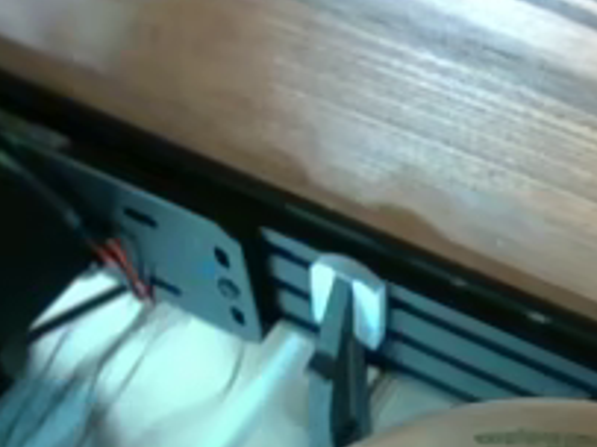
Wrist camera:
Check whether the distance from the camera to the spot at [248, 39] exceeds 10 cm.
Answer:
yes
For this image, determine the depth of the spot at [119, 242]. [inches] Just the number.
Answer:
15.0
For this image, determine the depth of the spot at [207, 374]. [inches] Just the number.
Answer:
16.0
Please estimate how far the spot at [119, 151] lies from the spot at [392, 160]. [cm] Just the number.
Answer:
11.4
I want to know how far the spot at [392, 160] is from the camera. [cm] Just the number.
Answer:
30.6
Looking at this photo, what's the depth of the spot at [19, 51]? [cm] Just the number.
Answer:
39.0
